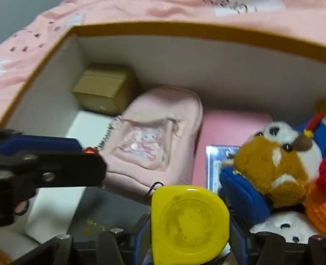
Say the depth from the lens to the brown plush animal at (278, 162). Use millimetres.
145 mm

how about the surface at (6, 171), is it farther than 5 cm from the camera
yes

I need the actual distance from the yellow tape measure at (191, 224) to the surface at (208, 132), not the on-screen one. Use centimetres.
11.6 cm

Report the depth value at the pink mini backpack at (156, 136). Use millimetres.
221 mm

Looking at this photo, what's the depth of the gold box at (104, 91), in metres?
0.241 m

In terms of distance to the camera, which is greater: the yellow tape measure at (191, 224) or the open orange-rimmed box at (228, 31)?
the open orange-rimmed box

